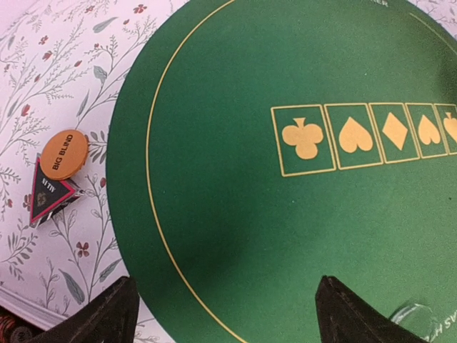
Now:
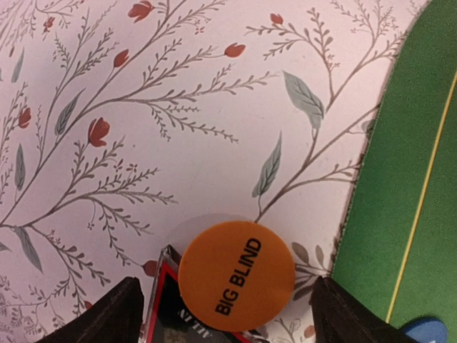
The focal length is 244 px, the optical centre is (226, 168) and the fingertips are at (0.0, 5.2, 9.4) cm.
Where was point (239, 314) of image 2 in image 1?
[62, 168]
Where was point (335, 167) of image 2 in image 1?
[109, 95]
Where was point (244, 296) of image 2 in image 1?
[64, 159]
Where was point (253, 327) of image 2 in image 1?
[69, 174]
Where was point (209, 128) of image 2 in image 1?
[64, 95]
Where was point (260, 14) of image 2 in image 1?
[90, 45]
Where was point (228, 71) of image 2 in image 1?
[74, 72]
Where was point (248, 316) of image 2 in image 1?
[65, 168]
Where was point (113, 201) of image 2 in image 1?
[27, 137]
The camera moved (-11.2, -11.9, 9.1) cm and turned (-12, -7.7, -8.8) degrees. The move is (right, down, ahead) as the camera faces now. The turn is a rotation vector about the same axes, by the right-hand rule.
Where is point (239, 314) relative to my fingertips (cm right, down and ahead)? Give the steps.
In image 1: (62, 168)
Lens distortion: too large to triangulate
Depth by eye ≈ 8.8 cm
Right of the camera ≈ 0.5 cm
Down from the camera ≈ 6.0 cm
Offset = (right, down, depth) - fingertips = (0.5, 6.0, 8.8) - (0.0, 5.2, 9.4) = (0.5, 0.8, -0.6) cm
Between the fingers? yes
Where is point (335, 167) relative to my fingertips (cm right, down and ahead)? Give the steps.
In image 1: (109, 95)
Lens distortion: too large to triangulate
Depth by eye ≈ 9.7 cm
Right of the camera ≈ 4.6 cm
Down from the camera ≈ 0.0 cm
Offset = (right, down, depth) - fingertips = (4.6, 0.0, 9.7) - (0.0, 5.2, 9.4) = (4.6, -5.2, 0.3) cm
Between the fingers? no
